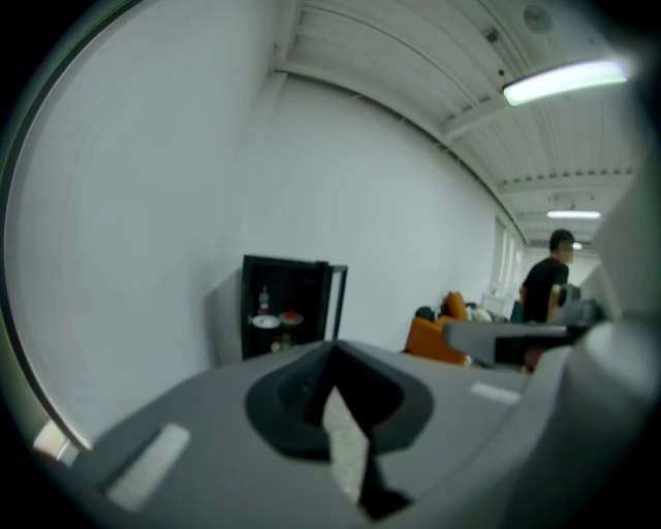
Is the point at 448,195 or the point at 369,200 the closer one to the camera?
the point at 369,200

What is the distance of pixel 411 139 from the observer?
135.3cm

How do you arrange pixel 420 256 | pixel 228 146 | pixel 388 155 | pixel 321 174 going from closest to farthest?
pixel 228 146, pixel 321 174, pixel 388 155, pixel 420 256

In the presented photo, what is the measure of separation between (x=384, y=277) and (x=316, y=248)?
26.02 inches

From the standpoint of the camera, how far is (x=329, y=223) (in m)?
1.14

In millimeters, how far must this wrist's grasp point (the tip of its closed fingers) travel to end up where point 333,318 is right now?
970

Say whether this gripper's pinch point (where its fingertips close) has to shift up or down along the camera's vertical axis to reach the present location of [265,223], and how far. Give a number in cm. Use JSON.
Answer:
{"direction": "up", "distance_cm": 33.3}

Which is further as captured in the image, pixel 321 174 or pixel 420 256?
pixel 420 256

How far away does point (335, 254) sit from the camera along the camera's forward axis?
1170 mm

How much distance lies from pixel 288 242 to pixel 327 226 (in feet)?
1.01

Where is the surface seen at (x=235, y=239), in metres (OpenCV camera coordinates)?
(-0.623, -0.168, 0.914)

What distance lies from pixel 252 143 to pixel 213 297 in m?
1.12

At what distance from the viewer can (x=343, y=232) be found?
46.33 inches

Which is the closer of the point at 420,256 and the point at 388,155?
the point at 388,155

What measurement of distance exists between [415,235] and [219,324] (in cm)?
183.5

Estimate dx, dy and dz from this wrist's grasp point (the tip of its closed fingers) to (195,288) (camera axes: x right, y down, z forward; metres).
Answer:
(-0.714, 0.071, 0.544)

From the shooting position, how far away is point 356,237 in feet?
3.99

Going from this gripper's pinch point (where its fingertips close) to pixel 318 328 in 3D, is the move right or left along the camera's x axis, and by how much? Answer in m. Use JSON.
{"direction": "left", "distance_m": 0.070}

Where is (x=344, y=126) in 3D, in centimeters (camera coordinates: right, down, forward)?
(11.1, -122.1, 110.3)

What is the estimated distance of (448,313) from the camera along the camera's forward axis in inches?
65.14

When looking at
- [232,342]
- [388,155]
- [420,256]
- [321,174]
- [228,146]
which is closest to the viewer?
[228,146]

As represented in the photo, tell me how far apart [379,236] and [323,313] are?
874 millimetres

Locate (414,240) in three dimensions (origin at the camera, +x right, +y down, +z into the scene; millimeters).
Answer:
(819, -245, 1427)

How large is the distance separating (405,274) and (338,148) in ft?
4.20

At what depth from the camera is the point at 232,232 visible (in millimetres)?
905

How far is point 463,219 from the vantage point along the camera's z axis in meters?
1.74

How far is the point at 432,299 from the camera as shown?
1609mm
